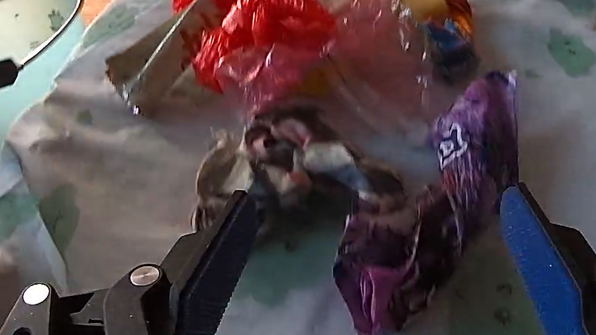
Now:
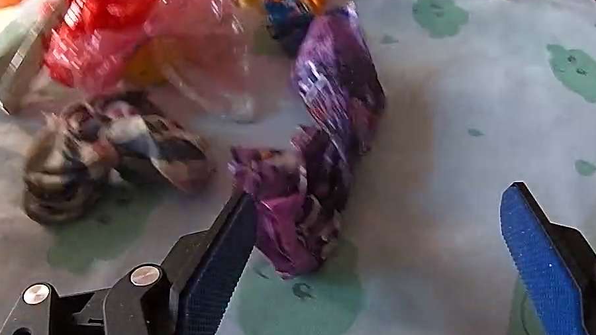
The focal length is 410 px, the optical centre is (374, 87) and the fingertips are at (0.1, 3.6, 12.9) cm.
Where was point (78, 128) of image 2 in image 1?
[265, 152]
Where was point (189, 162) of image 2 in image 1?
[395, 195]
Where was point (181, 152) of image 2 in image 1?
[387, 185]
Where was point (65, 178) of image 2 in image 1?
[258, 205]
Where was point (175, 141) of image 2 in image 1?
[379, 173]
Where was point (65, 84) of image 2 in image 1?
[216, 90]
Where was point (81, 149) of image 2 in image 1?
[271, 174]
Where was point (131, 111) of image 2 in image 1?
[307, 132]
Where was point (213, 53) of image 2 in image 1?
[392, 79]
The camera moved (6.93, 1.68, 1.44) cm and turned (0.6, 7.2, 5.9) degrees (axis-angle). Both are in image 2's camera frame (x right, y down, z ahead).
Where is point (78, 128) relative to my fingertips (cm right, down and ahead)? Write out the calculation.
In image 1: (265, 152)
Lens distortion: too large to triangulate
Depth by eye ≈ 14.9 cm
Right of the camera ≈ -13.4 cm
Down from the camera ≈ 1.9 cm
From the fingertips = (right, down, depth) - fingertips = (-13.4, 1.9, 14.9) - (0.1, 3.6, 12.9) = (-13.5, -1.7, 2.0) cm
Between the fingers? no
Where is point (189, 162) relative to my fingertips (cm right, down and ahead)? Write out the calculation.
In image 1: (395, 195)
Lens distortion: too large to triangulate
Depth by eye ≈ 15.8 cm
Right of the camera ≈ -7.8 cm
Down from the camera ≈ 3.2 cm
From the fingertips = (right, down, depth) - fingertips = (-7.8, 3.2, 15.8) - (0.1, 3.6, 12.9) = (-7.9, -0.4, 2.9) cm
Between the fingers? no
